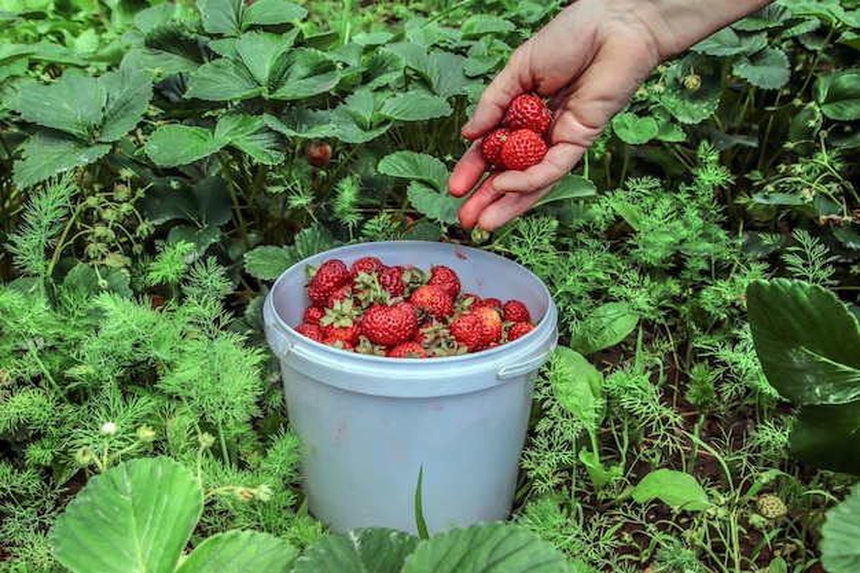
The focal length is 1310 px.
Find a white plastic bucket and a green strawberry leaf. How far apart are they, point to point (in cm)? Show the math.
White plastic bucket: at (412, 403), depth ≈ 89.6 cm
Green strawberry leaf: at (54, 157), depth ≈ 98.1 cm
Gap across the image ≈ 32.3 cm
Depth gap = 98.1 - 89.6 = 8.5 cm
Distance = sqrt(gap across the image^2 + depth gap^2) = sqrt(32.3^2 + 8.5^2) = 33.4 cm
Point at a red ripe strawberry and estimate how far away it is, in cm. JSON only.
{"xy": [389, 323], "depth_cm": 93.4}
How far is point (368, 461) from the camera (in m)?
0.931
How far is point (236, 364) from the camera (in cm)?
90.0
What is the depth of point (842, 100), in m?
1.121
